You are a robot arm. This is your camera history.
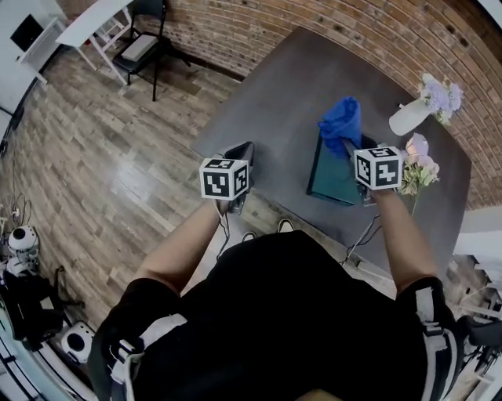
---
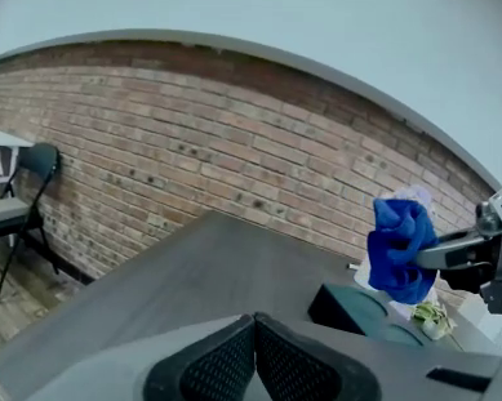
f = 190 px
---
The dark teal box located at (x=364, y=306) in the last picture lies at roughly 28 centimeters from the camera.
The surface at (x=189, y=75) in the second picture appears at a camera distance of 78 centimeters.
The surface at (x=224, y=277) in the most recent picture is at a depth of 36 centimeters.
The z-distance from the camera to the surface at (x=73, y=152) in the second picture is 85 centimeters.
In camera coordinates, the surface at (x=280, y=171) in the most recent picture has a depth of 80 centimeters.
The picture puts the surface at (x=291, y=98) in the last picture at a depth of 76 centimeters.
